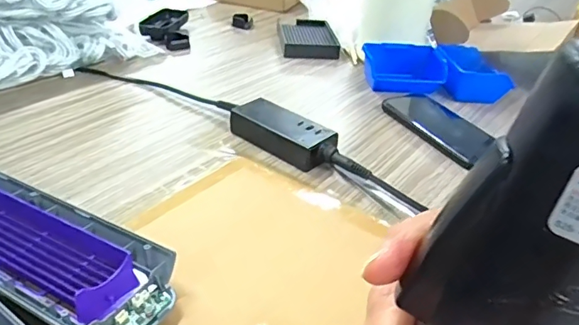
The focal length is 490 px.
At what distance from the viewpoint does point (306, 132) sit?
1.708 ft

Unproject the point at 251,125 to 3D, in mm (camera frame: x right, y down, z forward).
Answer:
(-41, -40, 534)

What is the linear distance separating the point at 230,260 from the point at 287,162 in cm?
15.1

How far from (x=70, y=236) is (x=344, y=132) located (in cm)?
35.6

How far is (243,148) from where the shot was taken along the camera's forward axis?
0.533 metres

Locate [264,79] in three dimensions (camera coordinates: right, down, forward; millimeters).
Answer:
(-37, -124, 732)

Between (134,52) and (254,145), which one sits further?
(134,52)

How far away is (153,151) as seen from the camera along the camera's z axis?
522 millimetres

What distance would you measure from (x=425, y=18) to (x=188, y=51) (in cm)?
37.8

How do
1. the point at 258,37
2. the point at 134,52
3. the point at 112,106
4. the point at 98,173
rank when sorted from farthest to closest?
the point at 258,37 → the point at 134,52 → the point at 112,106 → the point at 98,173

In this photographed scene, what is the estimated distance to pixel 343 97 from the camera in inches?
27.32

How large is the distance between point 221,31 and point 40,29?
0.323m

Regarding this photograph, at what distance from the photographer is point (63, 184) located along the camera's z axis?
447 millimetres

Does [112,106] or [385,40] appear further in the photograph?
[385,40]

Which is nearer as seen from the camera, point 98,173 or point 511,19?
point 98,173

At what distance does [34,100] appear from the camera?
61.8cm

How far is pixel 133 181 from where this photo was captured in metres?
0.469

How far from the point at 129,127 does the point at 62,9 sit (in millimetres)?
209

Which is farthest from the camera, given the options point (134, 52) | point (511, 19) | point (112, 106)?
point (511, 19)

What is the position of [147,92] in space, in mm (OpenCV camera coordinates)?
(-186, -92, 644)

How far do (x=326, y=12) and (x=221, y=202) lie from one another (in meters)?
0.623

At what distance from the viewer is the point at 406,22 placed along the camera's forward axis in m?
0.759

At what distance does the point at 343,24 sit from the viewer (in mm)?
886
